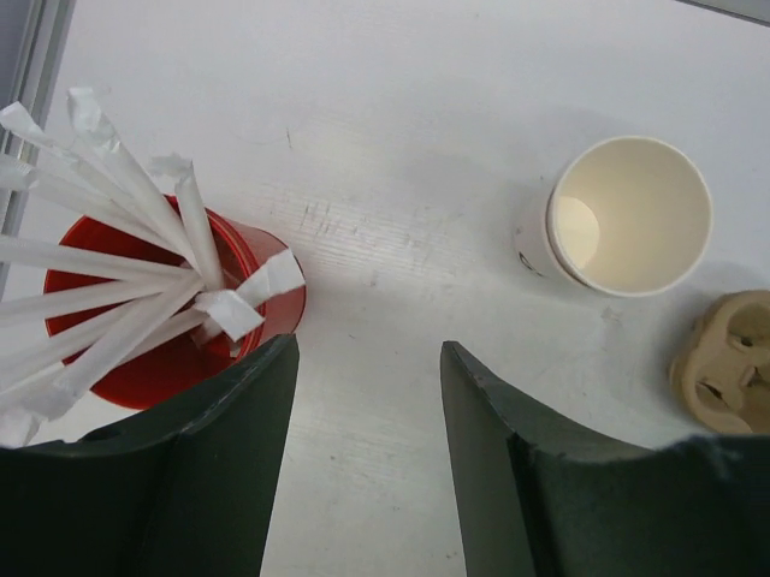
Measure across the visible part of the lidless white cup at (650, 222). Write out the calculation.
Actual size ≈ 8.9 cm
Opposite edges: (549, 193), (707, 239)
Size in the image = √((707 - 549)² + (239 - 193)²) = 165 px
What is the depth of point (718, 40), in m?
0.374
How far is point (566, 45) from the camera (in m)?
0.375
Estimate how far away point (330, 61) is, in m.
0.376
